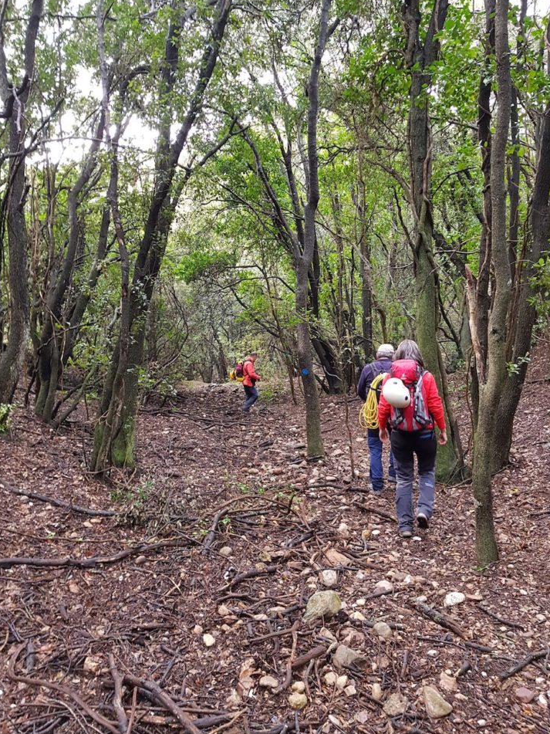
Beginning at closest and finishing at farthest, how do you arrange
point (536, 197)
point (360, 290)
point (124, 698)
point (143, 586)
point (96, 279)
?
point (124, 698), point (143, 586), point (536, 197), point (96, 279), point (360, 290)

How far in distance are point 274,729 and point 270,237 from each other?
10636 millimetres

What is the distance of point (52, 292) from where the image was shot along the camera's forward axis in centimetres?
906

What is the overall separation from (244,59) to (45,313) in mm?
5390

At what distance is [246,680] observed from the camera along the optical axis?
119 inches

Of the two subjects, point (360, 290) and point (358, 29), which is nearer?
point (358, 29)

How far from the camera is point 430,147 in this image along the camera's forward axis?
19.9 ft

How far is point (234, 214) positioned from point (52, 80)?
16.4ft

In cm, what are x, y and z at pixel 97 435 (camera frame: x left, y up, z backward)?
(235, -91, -646)

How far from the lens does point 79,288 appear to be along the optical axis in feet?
32.3

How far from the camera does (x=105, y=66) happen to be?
5.77 meters

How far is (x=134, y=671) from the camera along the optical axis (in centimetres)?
311

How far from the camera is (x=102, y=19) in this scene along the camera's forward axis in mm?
6255

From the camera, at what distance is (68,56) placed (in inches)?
330

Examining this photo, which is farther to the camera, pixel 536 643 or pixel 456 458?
pixel 456 458

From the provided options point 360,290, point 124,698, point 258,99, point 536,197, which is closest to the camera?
point 124,698

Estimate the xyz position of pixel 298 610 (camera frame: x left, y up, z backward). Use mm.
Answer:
(-177, -1851, -3721)

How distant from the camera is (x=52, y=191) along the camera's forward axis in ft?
24.1

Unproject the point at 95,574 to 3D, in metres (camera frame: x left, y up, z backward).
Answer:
(1.56, -1.80, -4.25)

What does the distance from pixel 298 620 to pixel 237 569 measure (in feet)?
3.00

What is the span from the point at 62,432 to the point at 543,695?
7894 millimetres

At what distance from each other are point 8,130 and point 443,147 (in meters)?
8.82

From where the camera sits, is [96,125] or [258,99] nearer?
[258,99]
